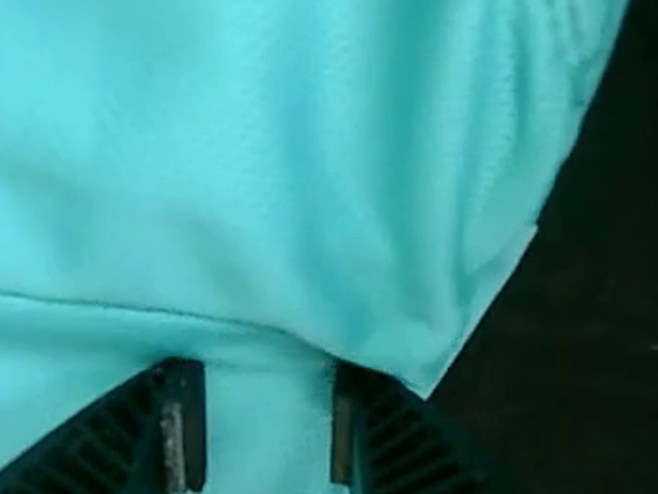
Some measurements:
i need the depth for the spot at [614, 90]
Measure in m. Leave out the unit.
0.123
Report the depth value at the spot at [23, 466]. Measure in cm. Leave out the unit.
9.8
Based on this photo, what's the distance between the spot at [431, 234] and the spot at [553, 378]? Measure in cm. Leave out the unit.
3.5
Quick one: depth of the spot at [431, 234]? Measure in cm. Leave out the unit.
12.0
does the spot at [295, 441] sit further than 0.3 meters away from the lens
No
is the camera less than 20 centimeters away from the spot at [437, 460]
Yes
